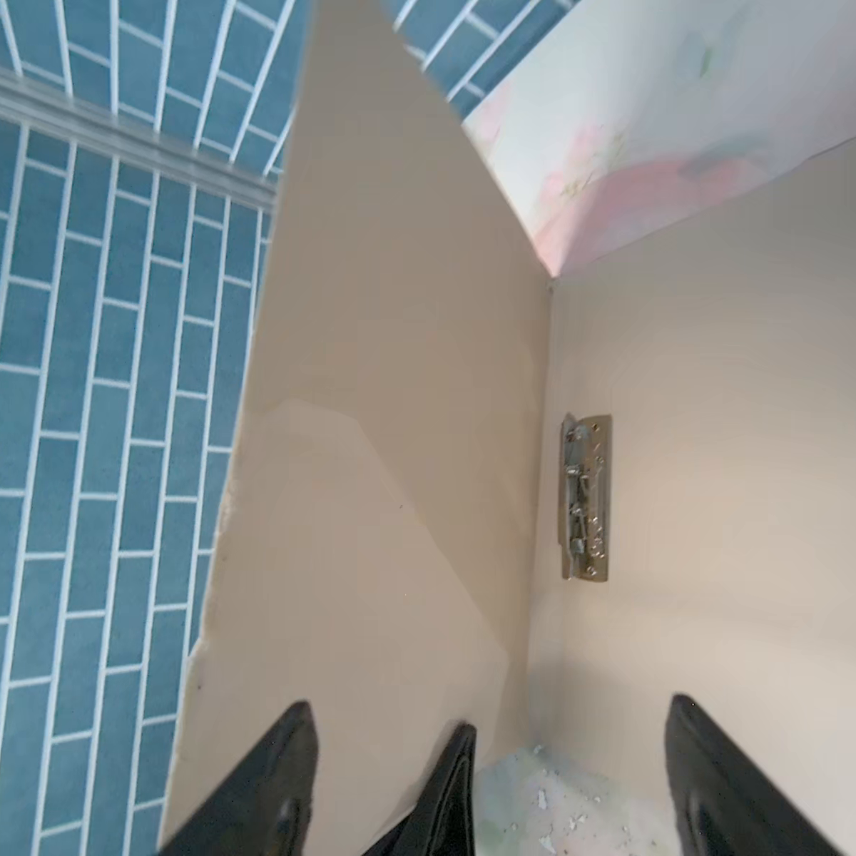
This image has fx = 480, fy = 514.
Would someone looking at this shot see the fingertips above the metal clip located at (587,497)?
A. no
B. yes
A
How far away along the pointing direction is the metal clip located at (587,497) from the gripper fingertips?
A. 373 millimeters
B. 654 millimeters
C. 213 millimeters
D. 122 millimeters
C
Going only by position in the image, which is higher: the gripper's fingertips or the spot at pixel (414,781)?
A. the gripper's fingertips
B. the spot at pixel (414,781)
A
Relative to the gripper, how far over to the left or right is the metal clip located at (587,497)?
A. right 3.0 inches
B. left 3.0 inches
A
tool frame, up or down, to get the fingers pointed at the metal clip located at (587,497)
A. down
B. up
A
